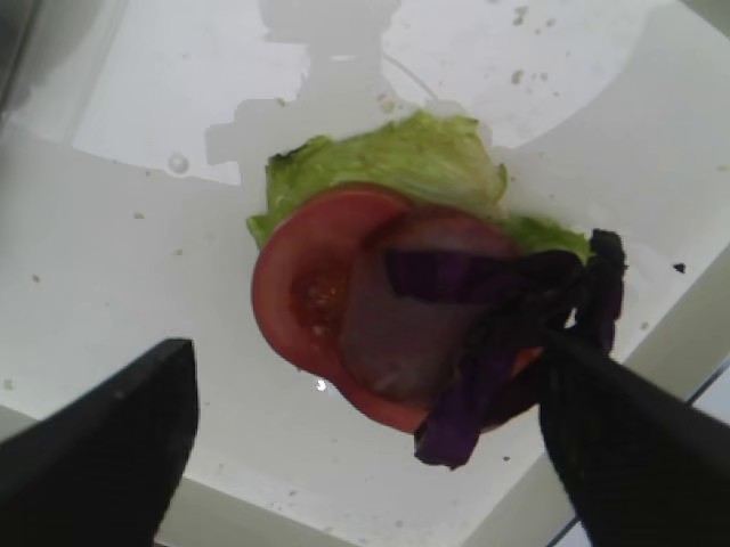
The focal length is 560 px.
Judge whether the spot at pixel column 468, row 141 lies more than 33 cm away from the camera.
no
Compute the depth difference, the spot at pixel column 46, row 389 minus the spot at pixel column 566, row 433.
approximately 9.6 cm
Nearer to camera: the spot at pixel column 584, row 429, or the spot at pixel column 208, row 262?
the spot at pixel column 584, row 429
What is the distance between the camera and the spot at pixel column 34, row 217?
approximately 17.8 cm
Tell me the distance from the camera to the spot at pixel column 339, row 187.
approximately 15.6 cm
